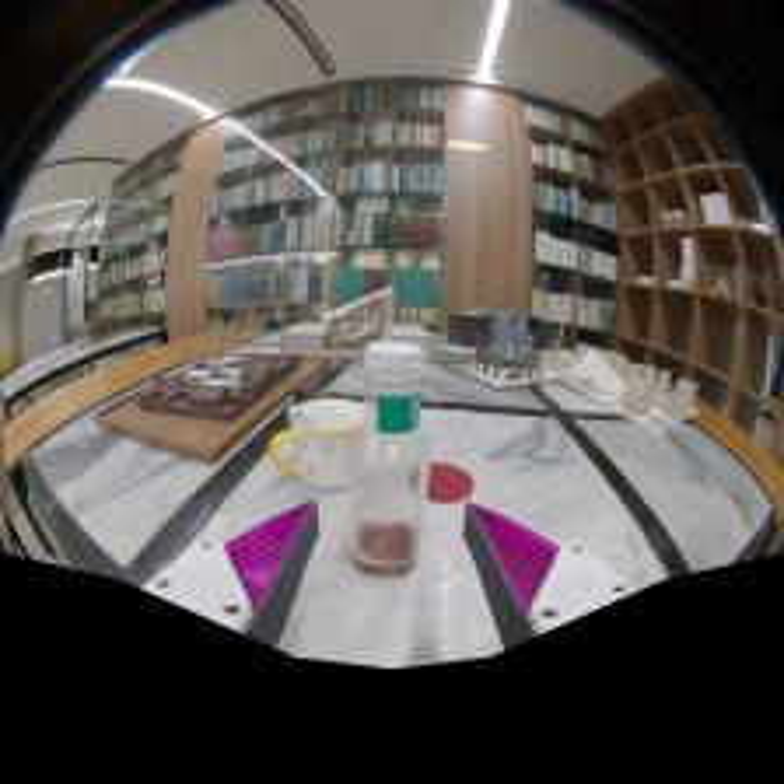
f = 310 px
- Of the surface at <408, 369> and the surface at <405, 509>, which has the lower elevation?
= surface at <405, 509>
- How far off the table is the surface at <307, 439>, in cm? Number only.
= 7.5
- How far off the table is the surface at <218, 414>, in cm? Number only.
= 2.6
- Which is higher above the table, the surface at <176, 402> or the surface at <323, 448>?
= surface at <323, 448>
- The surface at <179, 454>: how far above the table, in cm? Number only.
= 0.0
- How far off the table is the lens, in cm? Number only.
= 24.5
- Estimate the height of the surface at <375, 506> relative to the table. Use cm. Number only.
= 9.1
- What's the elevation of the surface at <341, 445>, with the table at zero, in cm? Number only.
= 6.8
